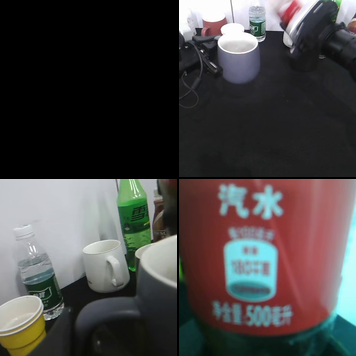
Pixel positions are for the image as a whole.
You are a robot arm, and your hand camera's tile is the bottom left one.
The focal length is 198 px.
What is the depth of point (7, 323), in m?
0.269
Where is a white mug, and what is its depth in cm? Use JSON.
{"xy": [105, 265], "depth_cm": 37.0}
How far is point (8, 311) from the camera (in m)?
0.275
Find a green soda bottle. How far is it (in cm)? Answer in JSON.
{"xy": [133, 217], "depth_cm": 39.2}
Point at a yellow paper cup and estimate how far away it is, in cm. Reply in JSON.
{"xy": [20, 326], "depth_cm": 21.9}
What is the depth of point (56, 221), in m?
0.424
